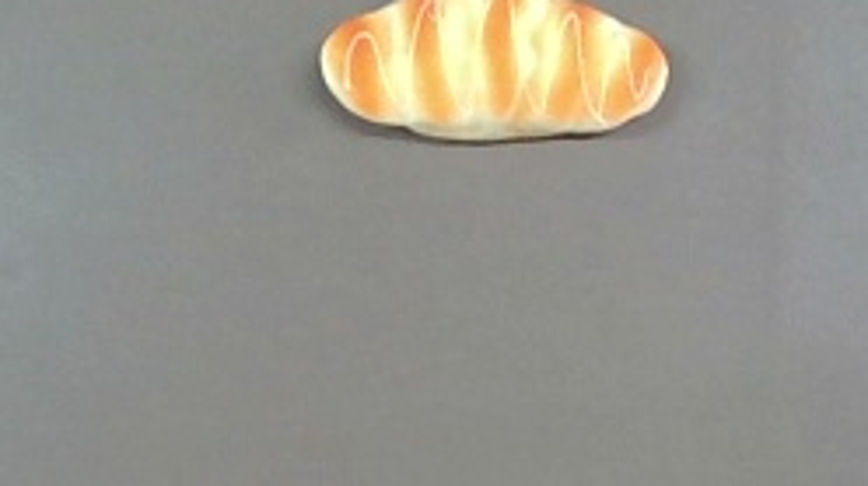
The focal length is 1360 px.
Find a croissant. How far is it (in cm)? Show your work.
Position in the image: (484, 54)
Endpoints: (323, 54), (663, 54)
Size in the image = 663 - 323 = 340 px
Actual size ~ 13.0 cm
Depth = focal length * actual size / size in the image = 1360 * 13.0 / 340 = 52.0 cm
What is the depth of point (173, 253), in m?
0.543
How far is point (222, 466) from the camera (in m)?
0.553
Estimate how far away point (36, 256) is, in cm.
54.2
